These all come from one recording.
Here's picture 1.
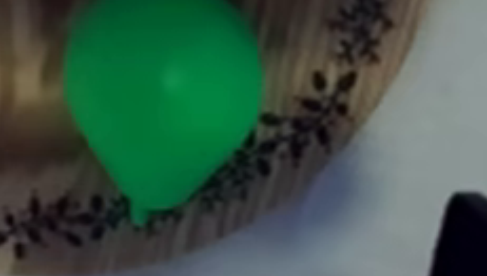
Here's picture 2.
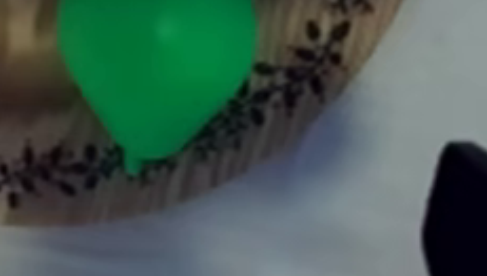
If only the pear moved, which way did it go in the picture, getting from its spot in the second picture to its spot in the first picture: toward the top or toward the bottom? toward the bottom
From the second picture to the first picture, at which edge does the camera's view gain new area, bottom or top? top
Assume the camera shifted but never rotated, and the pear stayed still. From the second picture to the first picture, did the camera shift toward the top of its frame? yes
